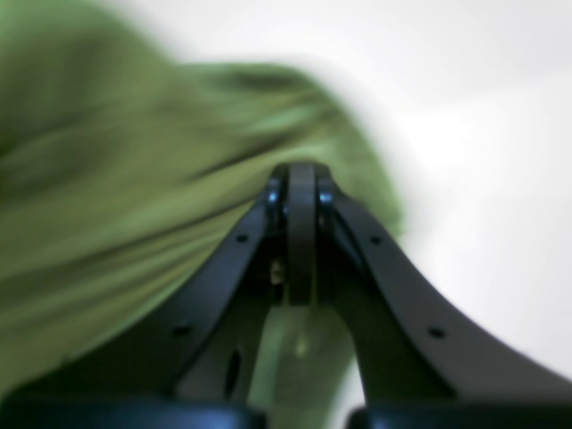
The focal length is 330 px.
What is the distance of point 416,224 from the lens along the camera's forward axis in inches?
4.79

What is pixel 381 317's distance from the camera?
6.5cm

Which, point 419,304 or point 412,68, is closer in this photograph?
point 419,304

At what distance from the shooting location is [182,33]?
115mm

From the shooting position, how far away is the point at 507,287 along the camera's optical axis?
0.407 feet

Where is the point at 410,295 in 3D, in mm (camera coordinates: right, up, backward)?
(25, -16, -63)

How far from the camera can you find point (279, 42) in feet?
0.374

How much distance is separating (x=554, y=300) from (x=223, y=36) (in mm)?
162

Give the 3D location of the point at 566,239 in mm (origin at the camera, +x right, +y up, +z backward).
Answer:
(110, -10, -120)

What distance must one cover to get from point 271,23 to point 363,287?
0.310ft

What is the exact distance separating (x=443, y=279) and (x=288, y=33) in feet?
0.355

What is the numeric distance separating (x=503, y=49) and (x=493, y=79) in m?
0.011

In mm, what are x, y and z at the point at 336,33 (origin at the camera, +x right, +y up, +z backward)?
(18, 63, -113)

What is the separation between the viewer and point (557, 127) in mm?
114

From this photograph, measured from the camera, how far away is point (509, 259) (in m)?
0.122

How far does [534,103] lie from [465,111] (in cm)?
2.5

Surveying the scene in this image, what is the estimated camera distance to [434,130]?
116mm

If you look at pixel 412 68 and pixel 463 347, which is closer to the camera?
pixel 463 347

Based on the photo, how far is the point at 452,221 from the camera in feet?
0.398

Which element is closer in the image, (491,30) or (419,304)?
(419,304)
